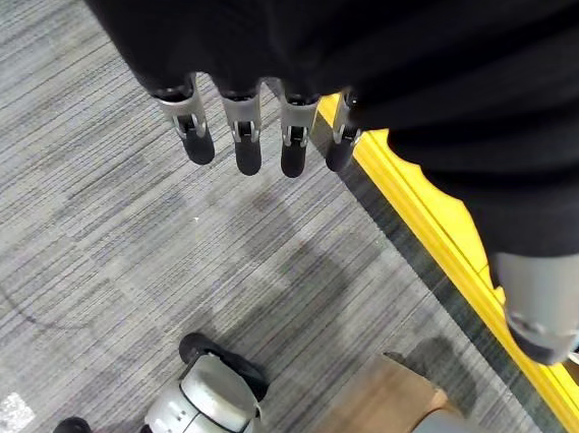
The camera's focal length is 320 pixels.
Is the spot at pixel [243, 27] nearer than 2 inches to the camera or not?

no

Could you check which is nearer to the camera, the spot at pixel [429, 116] or the spot at pixel [145, 276]?

spot at pixel [429, 116]

Tell me the distance from the viewpoint to the spot at pixel [102, 345]. Report lengths in inches. Roughly is fine.

21

Depth to the spot at pixel [78, 177], please. Report lengths in inches. Roughly is fine.

23

Compute the norm of the vector from the spot at pixel [180, 224] to the spot at pixel [429, 116]. Report lengths in inches. Roughly is fine.

23

Along the viewing direction, how far away is the spot at pixel [2, 277], in inches? Roughly is fine.

21

Can you tell how far the spot at pixel [180, 224] is from the camera, in inches? Roughly is fine.

23

